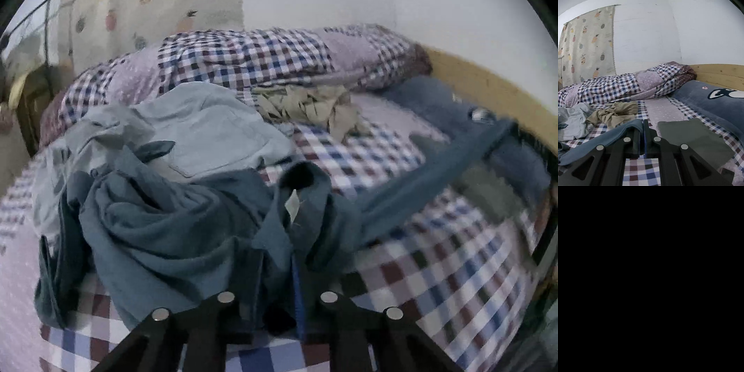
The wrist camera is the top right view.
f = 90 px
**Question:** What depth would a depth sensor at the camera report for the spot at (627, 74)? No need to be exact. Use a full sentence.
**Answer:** The spot at (627, 74) appears at a camera distance of 101cm.

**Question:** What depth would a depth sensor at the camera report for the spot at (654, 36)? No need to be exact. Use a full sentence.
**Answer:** The spot at (654, 36) appears at a camera distance of 123cm.

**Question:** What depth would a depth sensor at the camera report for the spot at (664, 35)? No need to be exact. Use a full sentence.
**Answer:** The spot at (664, 35) appears at a camera distance of 126cm.

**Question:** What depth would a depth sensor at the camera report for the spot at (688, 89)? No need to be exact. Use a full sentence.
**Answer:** The spot at (688, 89) appears at a camera distance of 81cm.

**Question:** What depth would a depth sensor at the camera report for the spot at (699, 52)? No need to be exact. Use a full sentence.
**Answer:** The spot at (699, 52) appears at a camera distance of 93cm.

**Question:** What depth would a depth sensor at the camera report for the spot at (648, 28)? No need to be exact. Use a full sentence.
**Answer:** The spot at (648, 28) appears at a camera distance of 118cm.

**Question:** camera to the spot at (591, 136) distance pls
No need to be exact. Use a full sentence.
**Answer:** The distance between the lens and the spot at (591, 136) is 32cm.

